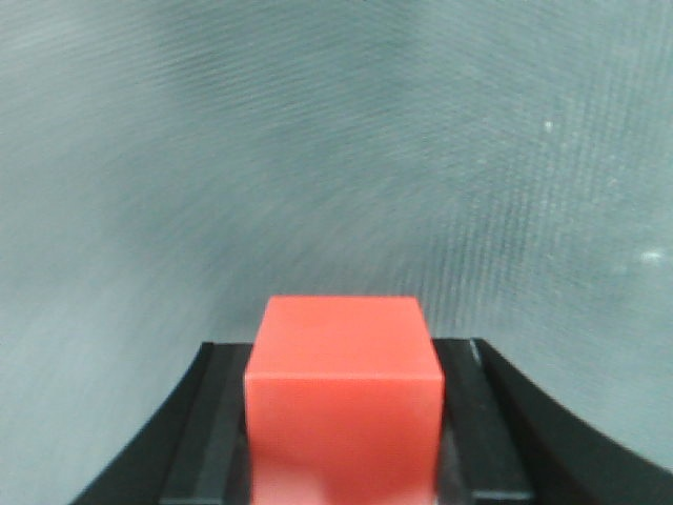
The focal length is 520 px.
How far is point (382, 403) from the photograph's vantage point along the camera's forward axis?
0.09 meters

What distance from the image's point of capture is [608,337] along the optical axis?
6.08 inches

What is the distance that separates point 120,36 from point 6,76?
0.096 ft

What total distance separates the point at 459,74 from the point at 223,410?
0.10 meters

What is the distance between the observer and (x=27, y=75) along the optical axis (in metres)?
0.13

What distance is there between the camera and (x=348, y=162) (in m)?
0.14

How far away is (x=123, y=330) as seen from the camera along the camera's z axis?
151mm

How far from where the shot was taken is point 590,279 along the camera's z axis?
0.489 feet

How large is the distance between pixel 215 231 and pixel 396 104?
6.0cm

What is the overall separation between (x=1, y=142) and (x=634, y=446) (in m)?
0.20

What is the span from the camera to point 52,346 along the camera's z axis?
15.3 centimetres

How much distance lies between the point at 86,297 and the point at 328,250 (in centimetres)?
7.0

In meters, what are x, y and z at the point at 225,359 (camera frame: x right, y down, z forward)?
(-0.021, 0.024, 0.101)

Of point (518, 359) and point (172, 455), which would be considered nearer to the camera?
point (172, 455)

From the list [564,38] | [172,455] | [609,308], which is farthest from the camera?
[609,308]

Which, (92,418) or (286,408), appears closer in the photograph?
(286,408)

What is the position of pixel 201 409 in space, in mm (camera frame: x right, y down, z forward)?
(-22, 29, 87)

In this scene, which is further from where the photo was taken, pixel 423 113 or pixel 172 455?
pixel 423 113

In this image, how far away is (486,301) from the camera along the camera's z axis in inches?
5.96

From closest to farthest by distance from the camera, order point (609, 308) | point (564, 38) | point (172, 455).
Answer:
point (172, 455) → point (564, 38) → point (609, 308)

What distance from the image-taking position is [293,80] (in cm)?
13.4

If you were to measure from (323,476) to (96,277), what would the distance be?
91mm

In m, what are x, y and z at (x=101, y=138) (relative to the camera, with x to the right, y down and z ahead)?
(-0.061, -0.025, 0.137)
